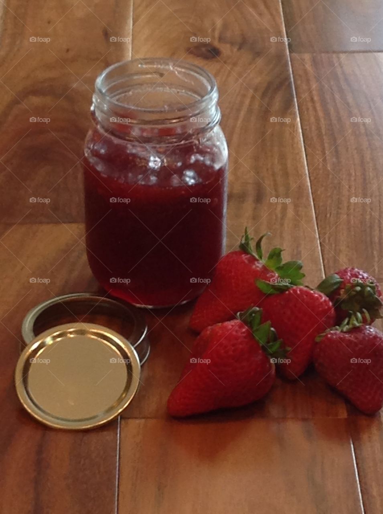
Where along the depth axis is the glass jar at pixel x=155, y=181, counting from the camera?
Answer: 56.2 centimeters
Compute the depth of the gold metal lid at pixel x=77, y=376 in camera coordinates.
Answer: 55.5 centimeters
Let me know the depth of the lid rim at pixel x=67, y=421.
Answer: 53.9 centimeters
